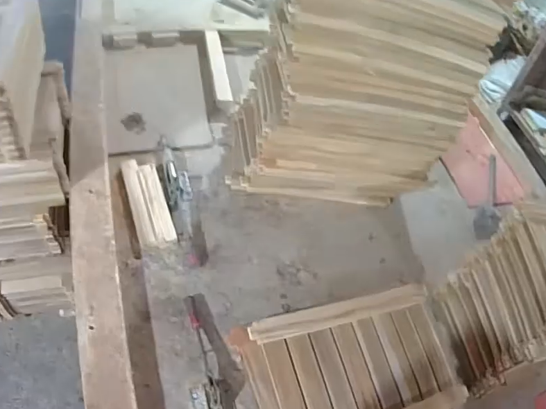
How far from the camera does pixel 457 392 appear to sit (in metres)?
0.84

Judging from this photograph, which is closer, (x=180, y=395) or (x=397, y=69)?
(x=180, y=395)

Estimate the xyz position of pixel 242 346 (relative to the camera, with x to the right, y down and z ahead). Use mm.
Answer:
(-57, 281, 813)

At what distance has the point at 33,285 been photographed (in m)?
1.21

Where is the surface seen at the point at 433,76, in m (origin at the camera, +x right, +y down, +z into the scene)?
(0.346, -0.273, 0.838)

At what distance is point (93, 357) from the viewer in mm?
682

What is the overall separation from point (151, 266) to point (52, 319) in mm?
845

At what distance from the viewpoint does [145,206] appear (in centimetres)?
95.0

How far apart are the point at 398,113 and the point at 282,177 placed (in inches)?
12.36

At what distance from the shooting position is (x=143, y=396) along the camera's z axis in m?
0.72

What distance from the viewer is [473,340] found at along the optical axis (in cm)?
92.3

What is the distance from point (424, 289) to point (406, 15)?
62.7cm

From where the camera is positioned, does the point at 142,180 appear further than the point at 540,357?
Yes

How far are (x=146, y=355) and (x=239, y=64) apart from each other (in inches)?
41.86

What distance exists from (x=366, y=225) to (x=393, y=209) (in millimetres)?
122

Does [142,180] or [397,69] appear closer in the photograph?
[397,69]

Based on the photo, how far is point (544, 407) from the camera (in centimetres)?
88.1

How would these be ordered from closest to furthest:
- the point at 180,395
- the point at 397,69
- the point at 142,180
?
the point at 180,395, the point at 397,69, the point at 142,180

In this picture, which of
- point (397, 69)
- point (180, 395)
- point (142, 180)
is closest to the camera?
point (180, 395)

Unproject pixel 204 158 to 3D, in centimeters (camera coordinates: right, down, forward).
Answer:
(-17.8, -12.0, 110.3)

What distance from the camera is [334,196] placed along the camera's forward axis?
110.5 centimetres

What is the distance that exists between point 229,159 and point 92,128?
0.37 m

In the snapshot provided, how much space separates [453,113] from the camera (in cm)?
91.8
